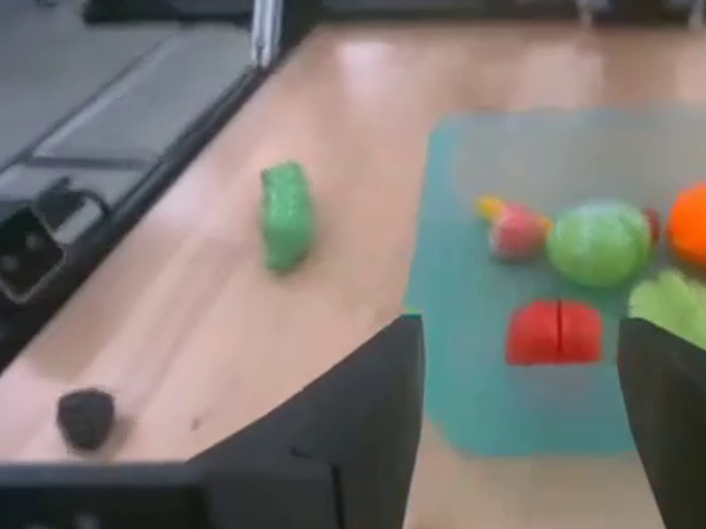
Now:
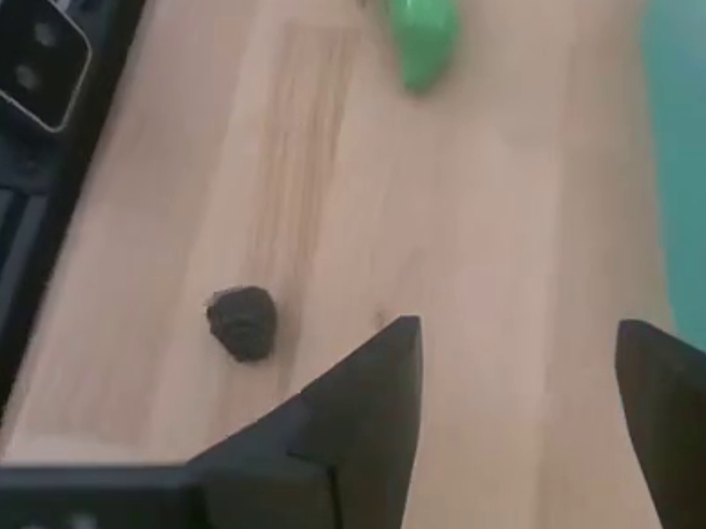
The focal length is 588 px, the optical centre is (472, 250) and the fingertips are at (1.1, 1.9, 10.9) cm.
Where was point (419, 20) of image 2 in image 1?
[278, 225]
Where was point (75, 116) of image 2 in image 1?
[38, 296]
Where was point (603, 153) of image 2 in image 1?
[406, 305]
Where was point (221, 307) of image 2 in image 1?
[68, 404]
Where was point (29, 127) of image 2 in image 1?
[0, 295]
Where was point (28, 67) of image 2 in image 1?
[12, 258]
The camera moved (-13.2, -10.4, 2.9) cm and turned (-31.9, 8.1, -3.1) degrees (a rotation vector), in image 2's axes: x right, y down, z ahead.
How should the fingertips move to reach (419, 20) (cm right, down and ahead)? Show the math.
Same point in image 1: (278, 225)
Lens distortion: small
Without the rotation = (278, 225) rotated by (31.9, -8.1, 3.1) degrees = (134, -186)
Shift in x = 134 - 419 = -285 px
Pixels from centre = 134 - 472 = -338 px
Depth = (focal length * move right - pixels from centre * move ahead) / shift = (588 * (-13.2) - (-338) * 2.9) / (-285) = (-7761.6 - (-980.2)) / (-285) = -6781.4 / (-285) = 23.8 cm
Right of the camera = (x - centre x) * depth / focal length = (419 - 472) * 23.8 / 588 = -2.1 cm
Down from the camera = (y - centre y) * depth / focal length = (20 - 250) * 23.8 / 588 = -9.3 cm
From the fingertips = (right, down, depth) - fingertips = (-2.1, -9.3, 23.8) - (1.1, 1.9, 10.9) = (-3.2, -11.2, 12.9) cm
Between the fingers? no
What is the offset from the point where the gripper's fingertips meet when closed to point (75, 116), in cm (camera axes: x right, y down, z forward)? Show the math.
Same point in image 1: (38, 296)
Lens distortion: small
Without the rotation = (38, 296) rotated by (31.9, -8.1, 3.1) degrees = (-181, -111)
Shift in x = -181 - 75 = -256 px
Pixels from centre = -181 - 472 = -653 px
Depth = (focal length * move right - pixels from centre * move ahead) / shift = (588 * (-13.2) - (-653) * 2.9) / (-256) = (-7761.6 - (-1893.7)) / (-256) = -5867.9 / (-256) = 22.9 cm
Right of the camera ≈ -15.7 cm
Down from the camera ≈ -5.3 cm
From the fingertips = (right, down, depth) - fingertips = (-15.7, -5.3, 22.9) - (1.1, 1.9, 10.9) = (-16.8, -7.2, 12.0) cm
Between the fingers? no
